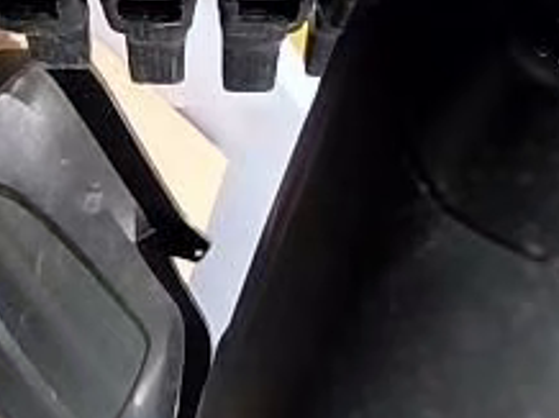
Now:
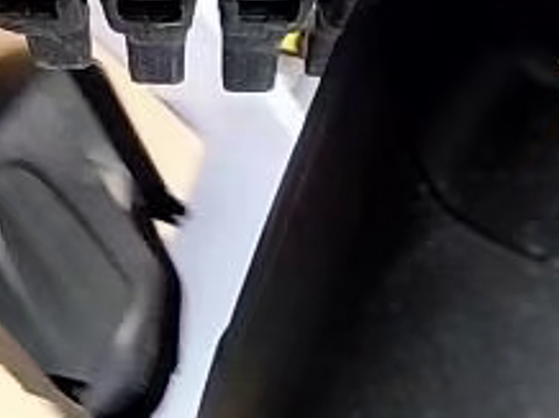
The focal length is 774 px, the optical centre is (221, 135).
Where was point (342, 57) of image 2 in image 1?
on the gripper
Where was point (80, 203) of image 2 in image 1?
[81, 238]
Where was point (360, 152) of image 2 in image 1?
on the gripper
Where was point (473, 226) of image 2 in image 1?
on the gripper
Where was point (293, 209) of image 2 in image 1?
on the gripper
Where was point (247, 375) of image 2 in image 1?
on the gripper
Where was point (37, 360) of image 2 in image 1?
out of view
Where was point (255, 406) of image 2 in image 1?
on the gripper
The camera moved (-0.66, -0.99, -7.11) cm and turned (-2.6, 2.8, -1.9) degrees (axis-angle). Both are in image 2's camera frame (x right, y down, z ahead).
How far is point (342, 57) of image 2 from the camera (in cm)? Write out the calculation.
In image 1: it moves with the camera, so can't triangulate
Estimated depth ≈ 6.8 cm
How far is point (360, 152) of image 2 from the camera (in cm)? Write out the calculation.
In image 1: it moves with the camera, so can't triangulate
Estimated depth ≈ 6.5 cm
